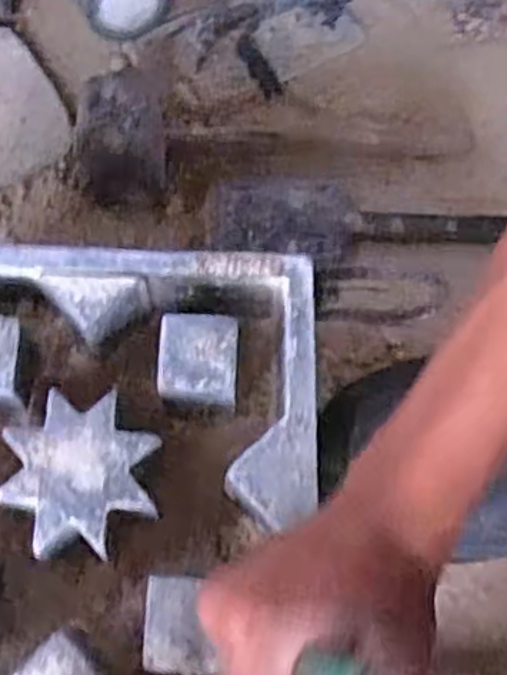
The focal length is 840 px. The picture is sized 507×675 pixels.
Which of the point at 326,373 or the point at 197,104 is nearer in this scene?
the point at 326,373

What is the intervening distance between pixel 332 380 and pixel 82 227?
20.2cm

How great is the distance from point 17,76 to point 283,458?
14.61 inches

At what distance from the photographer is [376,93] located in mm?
659

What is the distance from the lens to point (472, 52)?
0.693 m

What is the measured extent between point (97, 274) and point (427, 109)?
13.72 inches

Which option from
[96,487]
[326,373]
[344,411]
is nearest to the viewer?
[96,487]

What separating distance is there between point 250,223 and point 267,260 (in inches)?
5.89

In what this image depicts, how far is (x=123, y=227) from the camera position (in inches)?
23.14

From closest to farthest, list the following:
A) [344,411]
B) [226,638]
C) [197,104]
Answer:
1. [226,638]
2. [344,411]
3. [197,104]

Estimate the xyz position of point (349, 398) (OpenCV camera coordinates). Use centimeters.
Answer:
(5.4, 3.5, 50.1)

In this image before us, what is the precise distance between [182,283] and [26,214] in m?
0.195

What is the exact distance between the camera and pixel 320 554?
32.4cm

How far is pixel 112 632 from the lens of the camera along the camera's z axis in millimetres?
422

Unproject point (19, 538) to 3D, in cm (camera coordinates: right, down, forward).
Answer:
(-12.3, 10.4, 44.2)

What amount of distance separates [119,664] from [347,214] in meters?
0.332

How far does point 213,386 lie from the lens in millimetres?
416

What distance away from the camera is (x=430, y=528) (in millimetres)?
322

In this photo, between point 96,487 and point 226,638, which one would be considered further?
point 96,487

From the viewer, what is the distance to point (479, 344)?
328mm

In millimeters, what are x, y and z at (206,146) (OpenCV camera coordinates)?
(-34, -136, 585)

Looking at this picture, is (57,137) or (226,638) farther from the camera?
(57,137)

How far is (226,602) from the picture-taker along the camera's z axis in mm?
306
